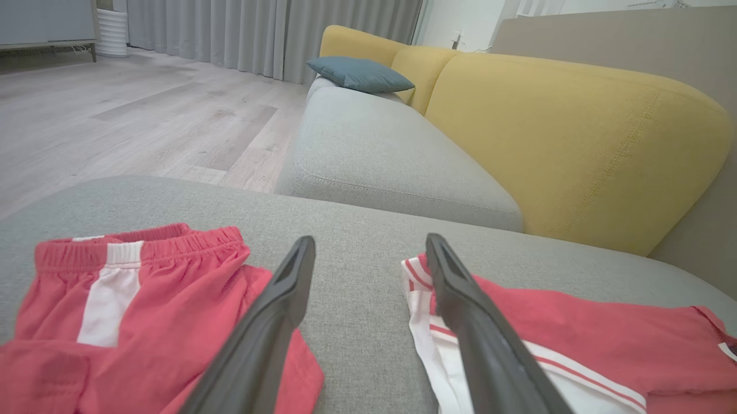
Query: depth of the blue cushion at (360, 74)
Roughly is fine. Answer in a sentence.
Result: The camera is 58 inches from the blue cushion at (360, 74).
Query: how far away is the shorts at (144, 298) from the camera in this shot
Roughly is fine. Tell me briefly.
Result: 6 inches, roughly.
Query: At what distance from the camera does the yellow backrest at (576, 132) appear? Roughly is fine. Tell me briefly.
Result: Somewhere near 23 inches.
Query: camera to the garment at (604, 345) distance pls
Roughly is fine. Answer in a sentence.
Result: I'd estimate 8 inches.
